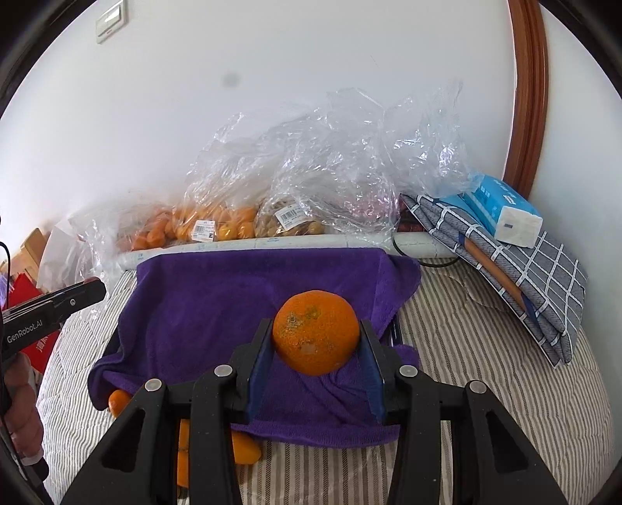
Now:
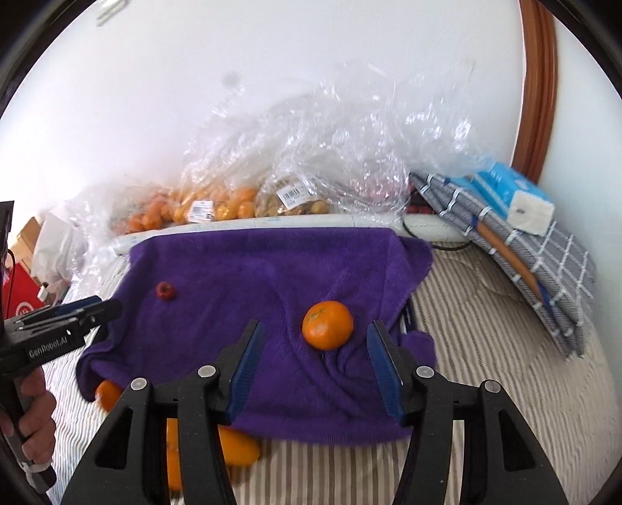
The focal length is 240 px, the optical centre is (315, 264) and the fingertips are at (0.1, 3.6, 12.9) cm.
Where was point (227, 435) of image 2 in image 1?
[235, 435]
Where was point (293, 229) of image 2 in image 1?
[290, 250]
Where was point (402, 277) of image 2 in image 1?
[392, 293]
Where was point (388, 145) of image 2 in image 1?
[378, 168]
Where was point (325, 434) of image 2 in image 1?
[319, 437]
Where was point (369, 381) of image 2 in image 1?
[358, 389]
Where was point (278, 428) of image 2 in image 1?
[277, 431]
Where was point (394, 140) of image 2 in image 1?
[384, 163]
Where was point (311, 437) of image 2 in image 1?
[307, 440]
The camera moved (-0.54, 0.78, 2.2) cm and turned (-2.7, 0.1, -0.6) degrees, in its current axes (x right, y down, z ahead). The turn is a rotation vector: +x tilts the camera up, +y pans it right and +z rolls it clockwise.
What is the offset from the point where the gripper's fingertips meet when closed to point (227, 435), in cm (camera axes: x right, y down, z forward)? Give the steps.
In image 1: (235, 435)
Lens distortion: too large to triangulate
Depth by eye ~ 12.5 cm
Right of the camera ~ -6.0 cm
Down from the camera ~ 11.7 cm
Offset = (right, down, depth) - fingertips = (-6.0, 11.7, 12.5) - (0.1, 3.6, 12.9) = (-6.1, 8.1, -0.4) cm
Between the fingers? no
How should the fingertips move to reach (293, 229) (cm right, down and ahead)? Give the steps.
In image 1: (290, 250)
Lens distortion: small
With the camera's turn undone = (290, 250) rotated by (2.7, -0.1, 0.6) degrees = (290, 238)
Shift in y = 238 - 229 = 9 px, too small to triangulate
Depth by eye ~ 26.8 cm
Right of the camera = (x - centre x) * depth / focal length = (293 - 315) * 26.8 / 240 = -2.5 cm
Down from the camera = (y - centre y) * depth / focal length = (229 - 264) * 26.8 / 240 = -3.9 cm
Offset = (right, down, depth) - fingertips = (-2.5, -3.9, 26.8) - (0.1, 3.6, 12.9) = (-2.6, -7.5, 13.9) cm
Between the fingers? no
